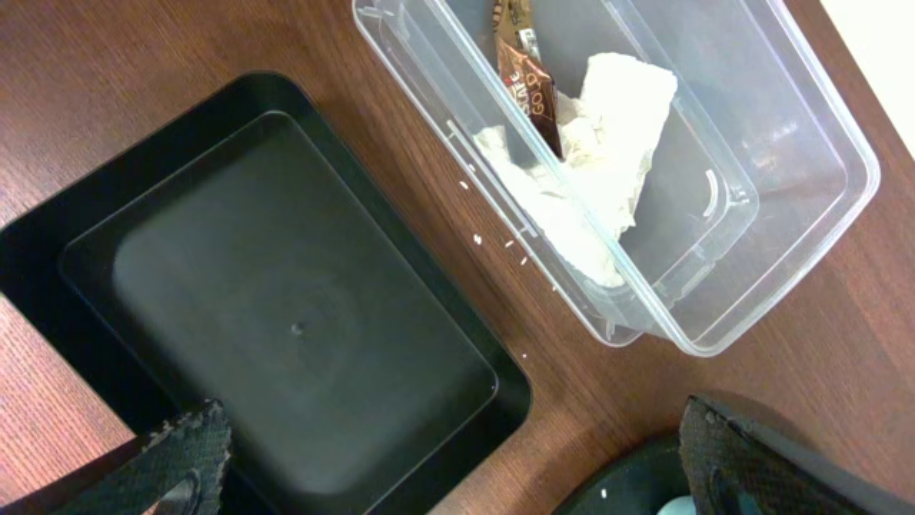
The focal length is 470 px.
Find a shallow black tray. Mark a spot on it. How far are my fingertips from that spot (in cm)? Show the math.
Where the fingertips would meet: at (454, 423), depth ≈ 9.5 cm
Shallow black tray: at (220, 273), depth ≈ 29.8 cm
Ahead = object depth - fingertip depth = 29.8 - 9.5 = 20.3 cm
Right of the fingertips ≈ -15.2 cm
Down from the fingertips ≈ -2.4 cm
Distance = √(ahead² + right² + down²) = √(20.3² + (-15.2)² + (-2.4)²) = 25.5 cm
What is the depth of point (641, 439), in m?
0.362
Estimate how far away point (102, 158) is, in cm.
28.5
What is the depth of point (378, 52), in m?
0.325
